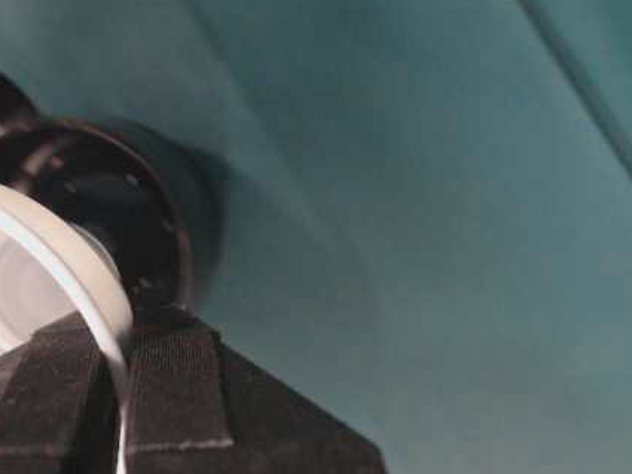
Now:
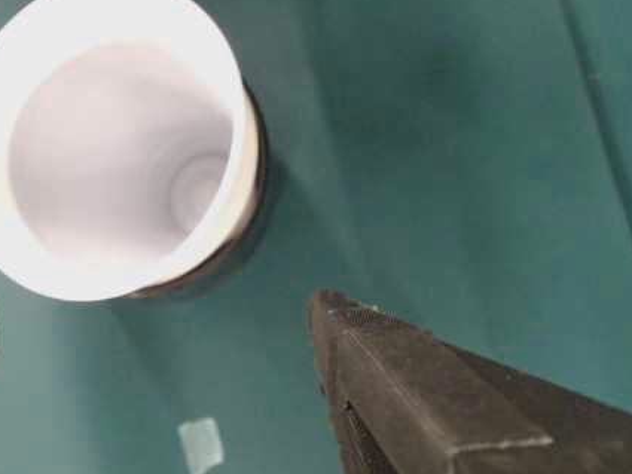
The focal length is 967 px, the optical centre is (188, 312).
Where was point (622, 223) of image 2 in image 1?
[597, 121]
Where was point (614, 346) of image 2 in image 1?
[618, 252]
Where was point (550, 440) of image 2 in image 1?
on the gripper
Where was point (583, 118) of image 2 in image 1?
[528, 19]
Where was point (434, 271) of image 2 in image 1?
[411, 227]
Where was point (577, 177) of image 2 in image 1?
[537, 86]
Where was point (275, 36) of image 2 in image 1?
[178, 31]
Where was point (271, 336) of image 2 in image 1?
[267, 336]
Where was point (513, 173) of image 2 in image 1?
[467, 101]
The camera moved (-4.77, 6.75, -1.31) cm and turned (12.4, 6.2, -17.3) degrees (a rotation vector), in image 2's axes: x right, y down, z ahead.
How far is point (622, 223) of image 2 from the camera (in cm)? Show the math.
Same point in image 1: (597, 121)
Lens distortion: small
Without the rotation = (597, 121) rotated by (-12.4, -6.2, 17.3) degrees = (483, 442)
Shift in y = 442 - 223 = 219 px
Pixels from centre = 442 - 312 = 130 px
Depth = (focal length * move down - pixels from centre * move ahead) / shift = (967 * 6.75 - 130 * (-1.31)) / 219 = (6527.25 - (-170.3)) / 219 = 6697.55 / 219 = 30.6 cm
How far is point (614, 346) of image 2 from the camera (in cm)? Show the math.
Same point in image 1: (618, 252)
Lens distortion: small
Without the rotation = (618, 252) rotated by (-12.4, -6.2, 17.3) degrees = (475, 572)
Shift in y = 572 - 346 = 226 px
Pixels from centre = 572 - 312 = 260 px
Depth = (focal length * move down - pixels from centre * move ahead) / shift = (967 * 6.75 - 260 * (-1.31)) / 226 = (6527.25 - (-340.6)) / 226 = 6867.85 / 226 = 30.4 cm
